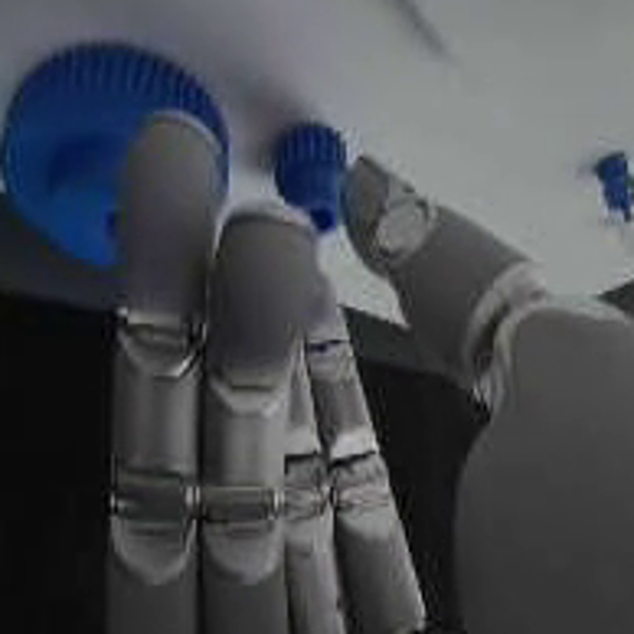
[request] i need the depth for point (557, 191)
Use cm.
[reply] 15.9
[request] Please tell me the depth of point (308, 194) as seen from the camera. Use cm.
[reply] 11.6
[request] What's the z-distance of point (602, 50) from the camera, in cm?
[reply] 9.8
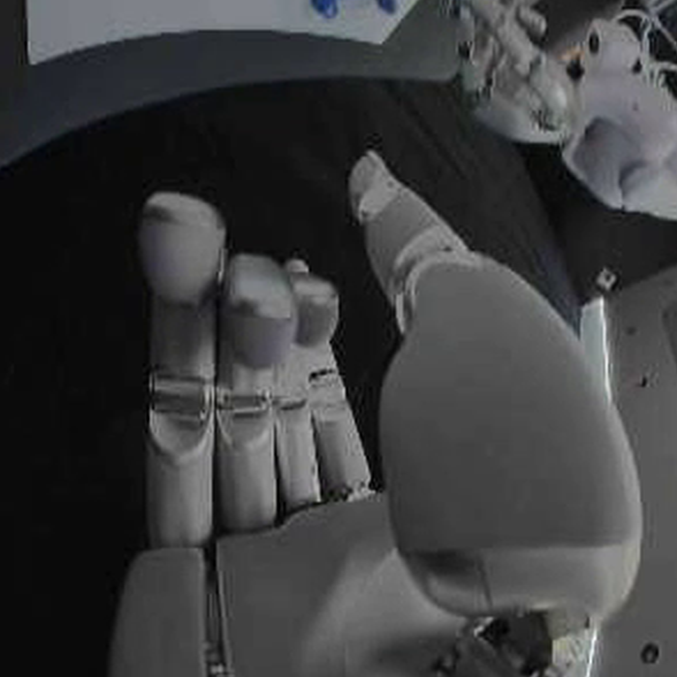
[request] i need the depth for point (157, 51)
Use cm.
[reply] 17.4
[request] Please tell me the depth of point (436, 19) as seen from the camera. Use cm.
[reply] 35.4
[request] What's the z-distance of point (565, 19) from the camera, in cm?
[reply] 76.7
